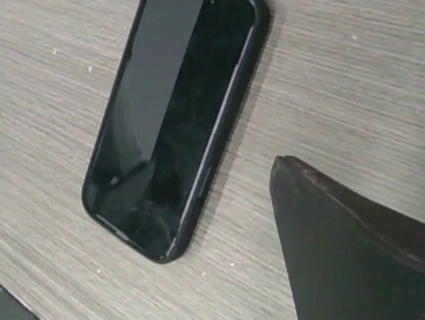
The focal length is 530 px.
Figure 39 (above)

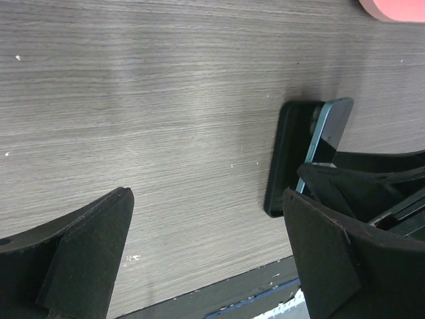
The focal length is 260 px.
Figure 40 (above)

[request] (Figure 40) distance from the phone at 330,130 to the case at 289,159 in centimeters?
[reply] Approximately 6.3 cm.
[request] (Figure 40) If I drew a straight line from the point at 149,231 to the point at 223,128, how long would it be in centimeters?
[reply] Approximately 13.5 cm.
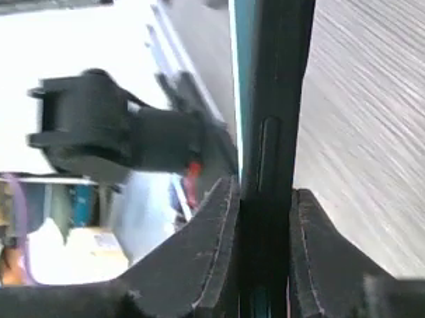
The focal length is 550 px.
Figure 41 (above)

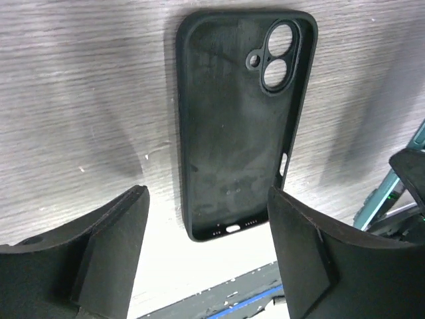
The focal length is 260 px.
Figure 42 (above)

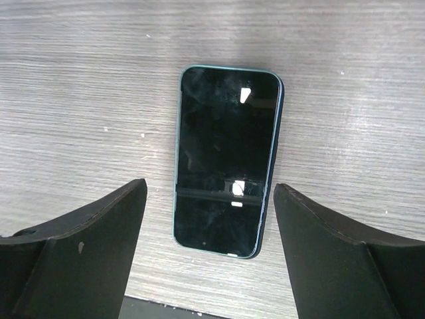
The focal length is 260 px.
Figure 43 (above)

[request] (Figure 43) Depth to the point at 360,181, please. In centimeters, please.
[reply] Approximately 19.6 cm.
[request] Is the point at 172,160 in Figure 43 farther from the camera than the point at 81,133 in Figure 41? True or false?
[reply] False.
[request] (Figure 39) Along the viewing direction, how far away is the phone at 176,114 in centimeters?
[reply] Approximately 27.8 cm.
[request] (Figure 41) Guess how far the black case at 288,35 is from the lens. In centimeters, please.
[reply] Approximately 10.9 cm.
